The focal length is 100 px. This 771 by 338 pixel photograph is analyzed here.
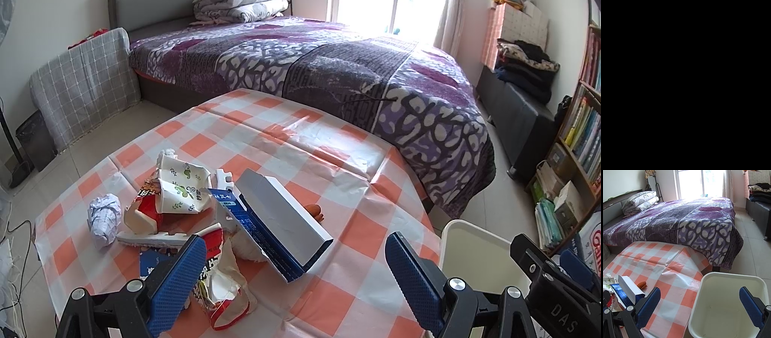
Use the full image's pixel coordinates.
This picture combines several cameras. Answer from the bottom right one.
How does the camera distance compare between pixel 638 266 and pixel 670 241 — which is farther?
pixel 670 241

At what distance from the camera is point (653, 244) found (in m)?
0.55

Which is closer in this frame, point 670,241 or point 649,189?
point 670,241

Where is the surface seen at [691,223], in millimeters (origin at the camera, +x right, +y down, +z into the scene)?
(21, -162, 499)

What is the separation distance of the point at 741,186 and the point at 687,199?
4.555 feet

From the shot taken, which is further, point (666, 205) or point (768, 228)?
point (666, 205)

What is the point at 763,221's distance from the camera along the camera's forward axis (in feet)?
2.78

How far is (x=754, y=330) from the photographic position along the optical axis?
186 mm

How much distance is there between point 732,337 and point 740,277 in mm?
292

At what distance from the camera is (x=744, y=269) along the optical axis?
2.047 feet

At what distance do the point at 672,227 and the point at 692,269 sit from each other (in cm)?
28.7

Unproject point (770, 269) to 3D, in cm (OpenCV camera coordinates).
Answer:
(66.7, 11.1, 55.5)

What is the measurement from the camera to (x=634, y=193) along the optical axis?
180.4cm

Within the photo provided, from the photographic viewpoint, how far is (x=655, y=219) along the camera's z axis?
2.213ft

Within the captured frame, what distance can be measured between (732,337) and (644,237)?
0.79 m

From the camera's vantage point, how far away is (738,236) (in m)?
0.45

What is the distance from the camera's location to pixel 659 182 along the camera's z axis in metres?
2.22
